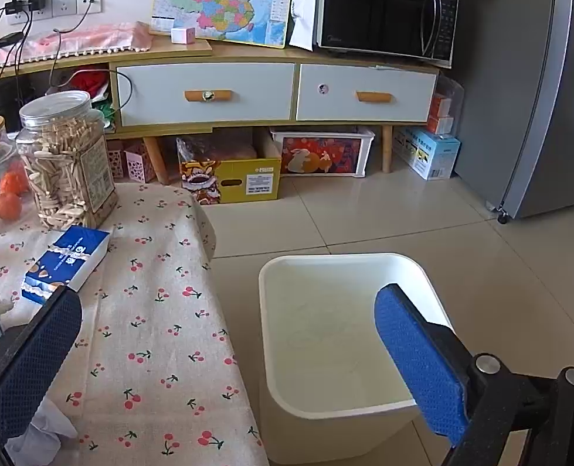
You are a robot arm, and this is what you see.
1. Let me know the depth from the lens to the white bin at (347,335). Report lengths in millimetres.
574 millimetres
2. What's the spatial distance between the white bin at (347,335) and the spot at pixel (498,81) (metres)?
0.959 metres
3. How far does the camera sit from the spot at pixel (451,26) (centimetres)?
88.3 centimetres
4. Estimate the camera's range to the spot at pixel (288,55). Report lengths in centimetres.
90.8 centimetres
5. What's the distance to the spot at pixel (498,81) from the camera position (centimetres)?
96.3 centimetres
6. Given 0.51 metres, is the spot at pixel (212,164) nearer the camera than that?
no
